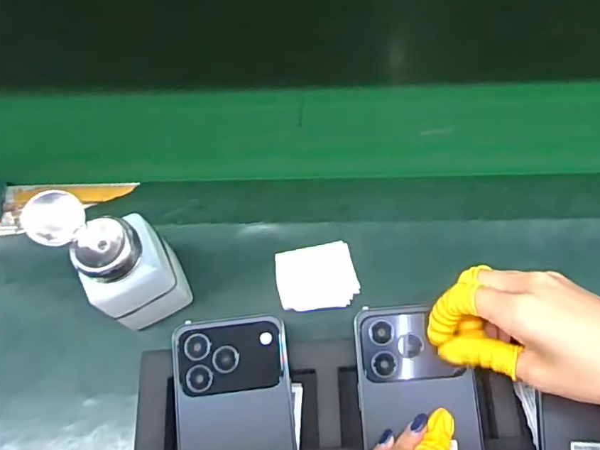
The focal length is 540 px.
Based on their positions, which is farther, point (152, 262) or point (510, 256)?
point (510, 256)

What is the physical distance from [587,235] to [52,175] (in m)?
0.459

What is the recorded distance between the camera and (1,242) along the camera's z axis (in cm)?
45.1

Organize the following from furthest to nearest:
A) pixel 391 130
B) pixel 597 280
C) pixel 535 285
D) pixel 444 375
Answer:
1. pixel 391 130
2. pixel 597 280
3. pixel 444 375
4. pixel 535 285

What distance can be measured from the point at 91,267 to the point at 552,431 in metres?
0.306

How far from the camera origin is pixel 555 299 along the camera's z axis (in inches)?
11.24

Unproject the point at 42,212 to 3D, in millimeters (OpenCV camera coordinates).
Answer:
(-151, -7, 327)

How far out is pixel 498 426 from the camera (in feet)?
1.139

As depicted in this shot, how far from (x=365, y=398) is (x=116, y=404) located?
18.3cm

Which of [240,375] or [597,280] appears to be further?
[597,280]

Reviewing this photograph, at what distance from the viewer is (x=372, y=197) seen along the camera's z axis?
1.468 ft

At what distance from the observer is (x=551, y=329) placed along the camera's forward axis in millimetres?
283

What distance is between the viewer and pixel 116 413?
0.398 m

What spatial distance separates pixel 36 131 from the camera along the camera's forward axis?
50.0cm

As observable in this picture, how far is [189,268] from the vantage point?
43.5cm

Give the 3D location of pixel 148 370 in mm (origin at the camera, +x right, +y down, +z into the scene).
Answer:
(-104, 100, 379)

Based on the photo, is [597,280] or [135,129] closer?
[597,280]

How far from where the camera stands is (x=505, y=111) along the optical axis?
1.545ft

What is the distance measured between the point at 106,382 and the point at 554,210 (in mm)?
370

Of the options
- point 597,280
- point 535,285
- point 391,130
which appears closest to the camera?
point 535,285

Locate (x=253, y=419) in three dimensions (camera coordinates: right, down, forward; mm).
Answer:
(-30, 126, 355)

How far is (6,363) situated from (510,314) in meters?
0.371

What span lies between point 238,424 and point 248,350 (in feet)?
0.157
